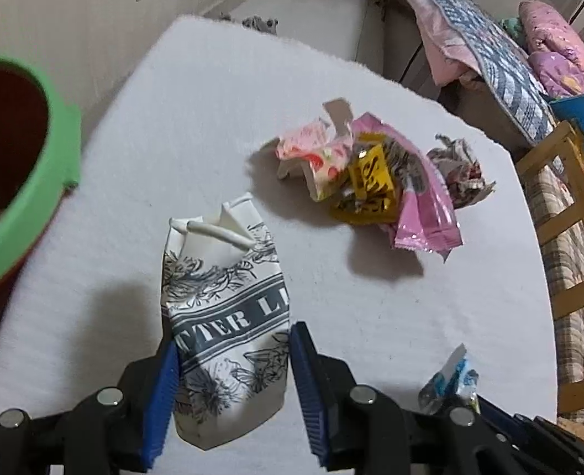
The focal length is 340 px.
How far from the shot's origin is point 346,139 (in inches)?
10.61

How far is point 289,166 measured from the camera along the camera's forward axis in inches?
9.54

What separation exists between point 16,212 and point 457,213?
38.1 centimetres

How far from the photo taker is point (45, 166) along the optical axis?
0.159 metres

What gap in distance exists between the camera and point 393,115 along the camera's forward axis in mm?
372

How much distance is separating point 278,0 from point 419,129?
1.546 metres

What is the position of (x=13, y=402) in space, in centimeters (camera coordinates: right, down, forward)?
(-14.9, 9.2, 12.3)

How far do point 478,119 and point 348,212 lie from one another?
2.074 feet

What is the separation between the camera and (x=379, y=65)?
1.418 m

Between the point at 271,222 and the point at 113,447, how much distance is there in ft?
0.634

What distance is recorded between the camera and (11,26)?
30.2cm

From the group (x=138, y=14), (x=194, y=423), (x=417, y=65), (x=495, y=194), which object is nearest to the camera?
(x=194, y=423)

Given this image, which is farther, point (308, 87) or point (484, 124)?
point (484, 124)

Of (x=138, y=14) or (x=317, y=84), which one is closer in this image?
(x=317, y=84)

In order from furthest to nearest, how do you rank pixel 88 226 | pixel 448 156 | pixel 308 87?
pixel 308 87 → pixel 448 156 → pixel 88 226

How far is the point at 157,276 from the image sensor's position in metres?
0.192

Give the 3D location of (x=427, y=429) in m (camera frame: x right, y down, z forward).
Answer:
(0.037, 0.048, 0.072)

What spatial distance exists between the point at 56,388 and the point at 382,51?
183.8cm

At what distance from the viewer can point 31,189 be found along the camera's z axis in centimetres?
14.9

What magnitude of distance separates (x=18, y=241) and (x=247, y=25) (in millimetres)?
1242

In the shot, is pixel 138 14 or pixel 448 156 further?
pixel 138 14

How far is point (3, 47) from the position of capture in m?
0.309

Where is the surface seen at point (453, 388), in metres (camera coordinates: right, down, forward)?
(0.100, 0.088, 0.174)
